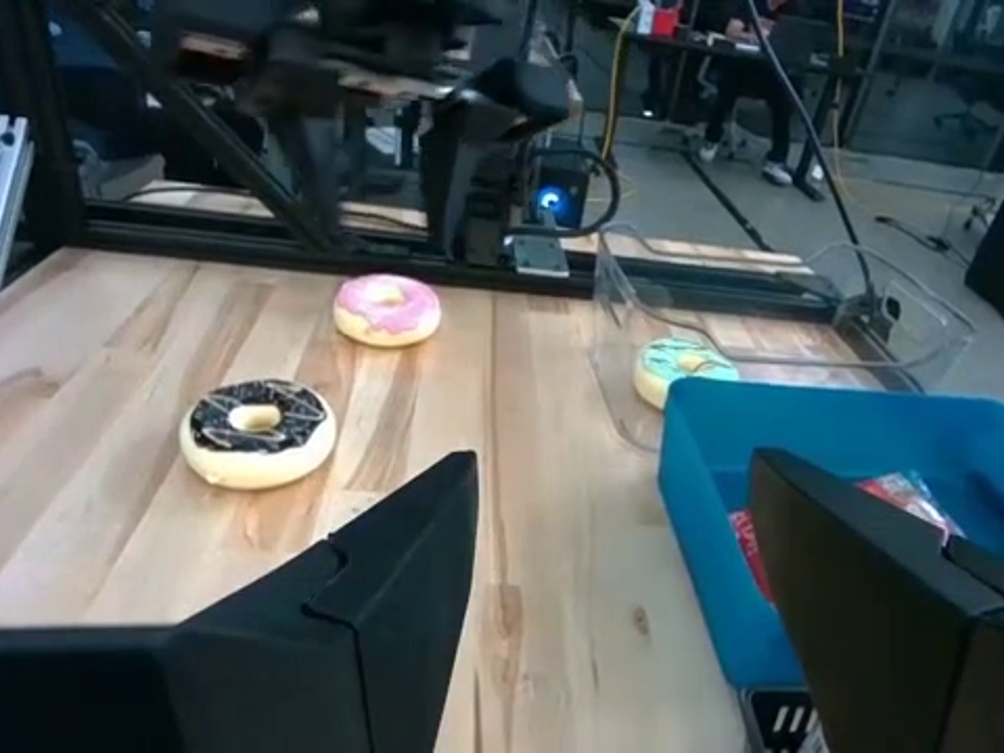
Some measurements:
Tell me the move, in the camera's own directions (left/right, up/down, forward/back), that brings the pink doughnut near (385, 312) to where the mint-iced donut near (674, 358) is.
A: left 8.6 inches / down 1.4 inches / back 0.6 inches
B: right 8.6 inches / down 1.4 inches / back 0.6 inches
C: left 8.6 inches / up 1.4 inches / back 0.6 inches
D: right 8.6 inches / up 1.4 inches / back 0.6 inches
Answer: B
Is the pink doughnut near (385, 312) too wide to grasp if the fingers open to 1.4 inches?
A: Yes
B: No
Answer: A
